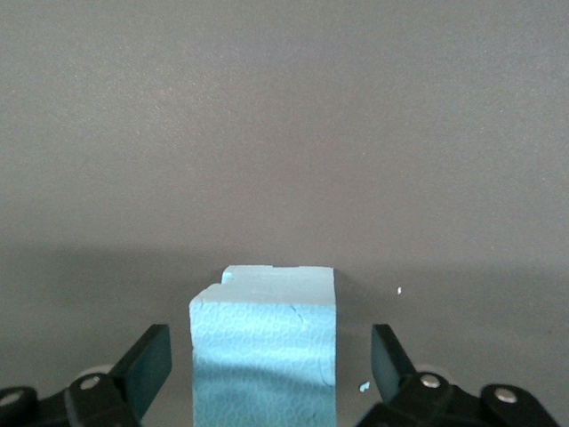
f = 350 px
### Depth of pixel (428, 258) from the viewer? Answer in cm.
Approx. 19 centimeters.

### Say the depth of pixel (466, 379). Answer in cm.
Approx. 19 centimeters.

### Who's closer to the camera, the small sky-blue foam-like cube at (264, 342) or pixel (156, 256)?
The small sky-blue foam-like cube at (264, 342).

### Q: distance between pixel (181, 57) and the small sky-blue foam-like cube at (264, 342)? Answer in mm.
Approx. 156 millimeters.

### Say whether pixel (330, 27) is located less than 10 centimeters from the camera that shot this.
No.

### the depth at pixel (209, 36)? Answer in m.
Approx. 0.19 meters.

